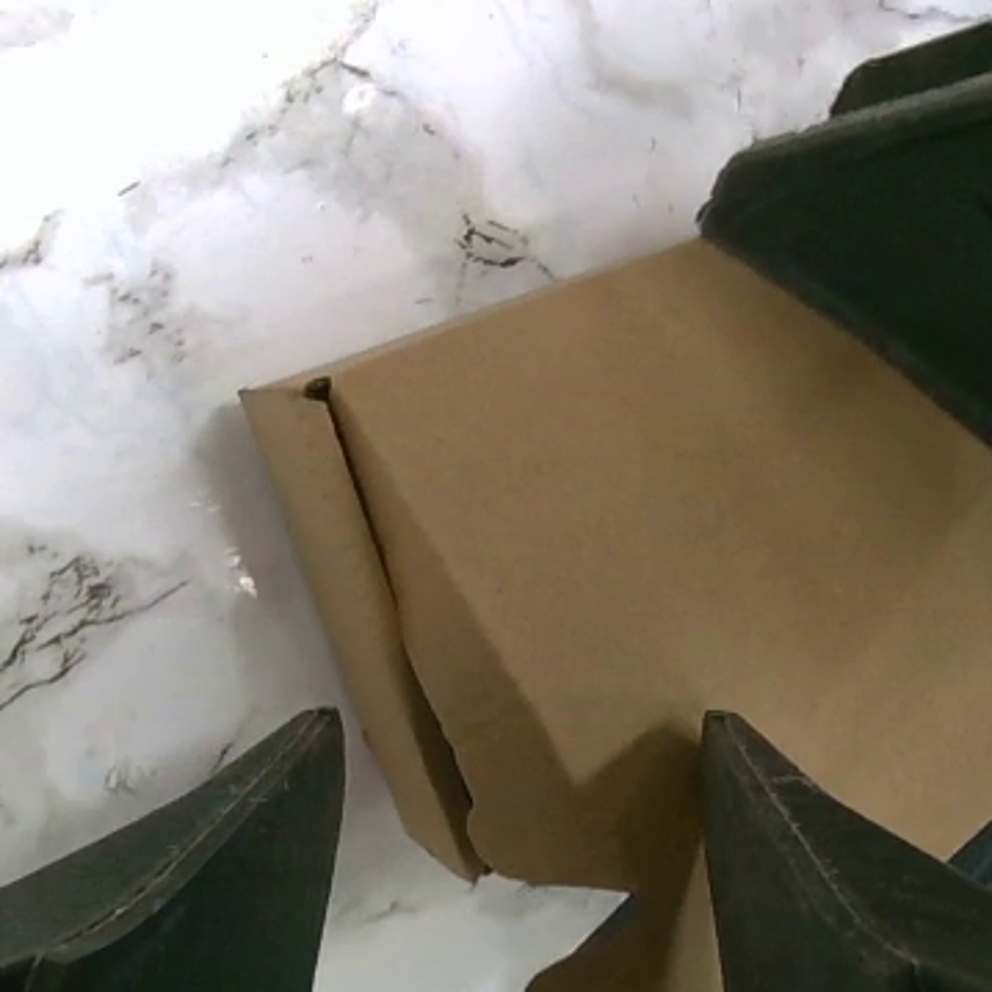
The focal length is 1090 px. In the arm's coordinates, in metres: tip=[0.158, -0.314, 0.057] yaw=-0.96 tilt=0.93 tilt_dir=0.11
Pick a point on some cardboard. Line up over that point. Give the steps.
Cardboard: at (625, 504)
Where the gripper would land: (516, 738)
Error right in the image: about 0.018 m
Error up in the image: about 0.031 m
Image right, in the arm's axes = (cos(yaw), sin(yaw)) = (cos(-0.96), sin(-0.96)) = (0.574, -0.819)
Image up, in the arm's axes = (-sin(yaw), cos(yaw)) = (0.819, 0.574)
Move = error right * image right + error up * image up = 0.018 * (0.574, -0.819) + 0.031 * (0.819, 0.574) = (0.036, 0.003) m
Target = tip + move = (0.158, -0.314) + (0.036, 0.003) = (0.194, -0.311) m
Distance to move = sqrt(0.036^2 + 0.003^2) = 0.036 m
Lined up before moving (within 0.02 m)? 0.036 >= 0.02, so no
